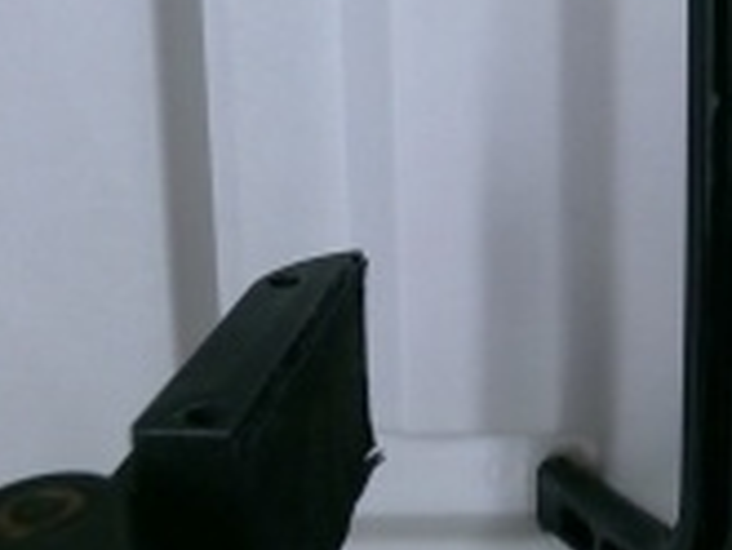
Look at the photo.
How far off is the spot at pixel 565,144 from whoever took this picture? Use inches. approximately 5.3 in
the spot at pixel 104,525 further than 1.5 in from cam yes
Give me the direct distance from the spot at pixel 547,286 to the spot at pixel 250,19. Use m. approximately 0.056 m
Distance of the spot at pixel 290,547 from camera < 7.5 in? yes
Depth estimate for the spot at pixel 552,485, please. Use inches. approximately 5.5 in
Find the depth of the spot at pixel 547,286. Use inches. approximately 5.4 in
